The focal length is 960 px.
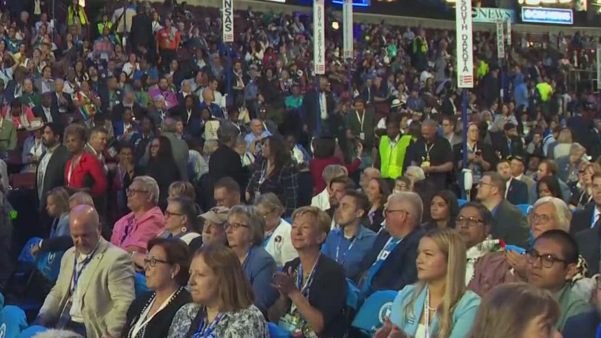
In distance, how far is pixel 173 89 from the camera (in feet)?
56.2

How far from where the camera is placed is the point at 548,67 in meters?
31.7

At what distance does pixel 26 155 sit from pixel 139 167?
5.35ft

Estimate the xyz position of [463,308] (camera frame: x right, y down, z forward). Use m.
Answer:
(0.70, 0.60, 4.10)

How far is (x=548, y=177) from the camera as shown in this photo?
846cm

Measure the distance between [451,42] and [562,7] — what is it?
31.8 feet

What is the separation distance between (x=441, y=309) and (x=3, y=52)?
13.9 m

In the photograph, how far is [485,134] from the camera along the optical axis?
1280 centimetres

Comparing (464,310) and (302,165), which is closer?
(464,310)

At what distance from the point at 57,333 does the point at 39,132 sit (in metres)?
9.36

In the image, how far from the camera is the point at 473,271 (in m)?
5.53

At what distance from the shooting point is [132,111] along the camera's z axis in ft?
43.8

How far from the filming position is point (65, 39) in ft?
63.4

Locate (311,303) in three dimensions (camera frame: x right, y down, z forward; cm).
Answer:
(6, 73, 519)

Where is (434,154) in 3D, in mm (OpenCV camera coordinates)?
(1549, -164, 11096)

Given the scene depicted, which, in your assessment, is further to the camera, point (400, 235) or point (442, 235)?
point (400, 235)

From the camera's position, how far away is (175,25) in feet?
75.0

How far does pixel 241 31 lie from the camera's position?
90.0 ft

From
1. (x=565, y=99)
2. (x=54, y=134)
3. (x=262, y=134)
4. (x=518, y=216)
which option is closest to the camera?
(x=518, y=216)

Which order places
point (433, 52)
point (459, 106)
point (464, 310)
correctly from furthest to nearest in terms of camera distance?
1. point (433, 52)
2. point (459, 106)
3. point (464, 310)

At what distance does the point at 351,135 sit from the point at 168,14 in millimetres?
11941

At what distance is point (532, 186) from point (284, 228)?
403cm

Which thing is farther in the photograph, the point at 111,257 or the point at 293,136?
the point at 293,136
